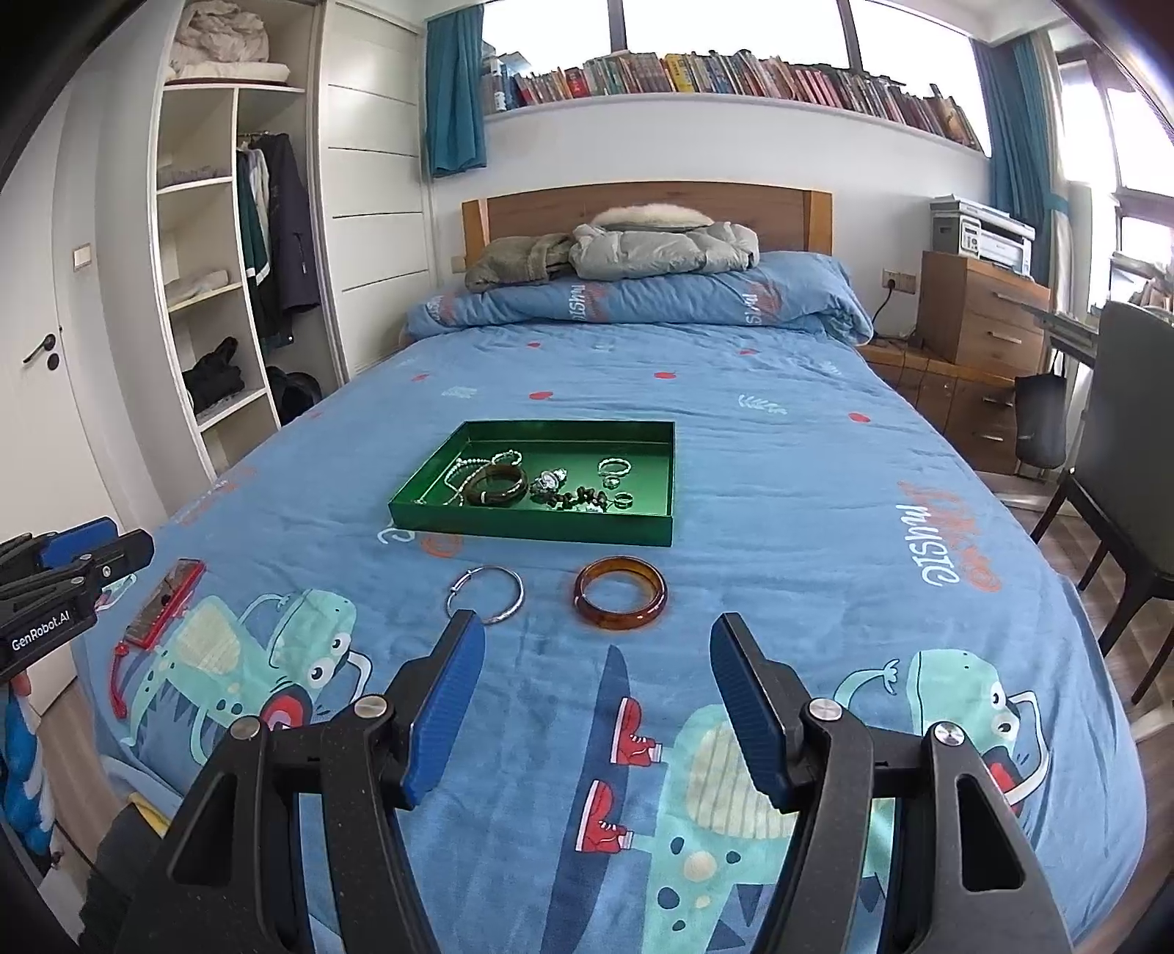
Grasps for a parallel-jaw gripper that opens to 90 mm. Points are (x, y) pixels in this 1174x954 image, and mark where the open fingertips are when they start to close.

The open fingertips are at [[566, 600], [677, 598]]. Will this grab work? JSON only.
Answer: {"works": true}

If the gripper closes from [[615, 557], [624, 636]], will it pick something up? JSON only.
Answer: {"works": true}

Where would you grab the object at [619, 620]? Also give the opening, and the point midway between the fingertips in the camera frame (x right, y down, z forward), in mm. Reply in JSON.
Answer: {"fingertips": [[566, 596], [676, 589]], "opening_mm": 90, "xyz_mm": [19, 76, 366]}

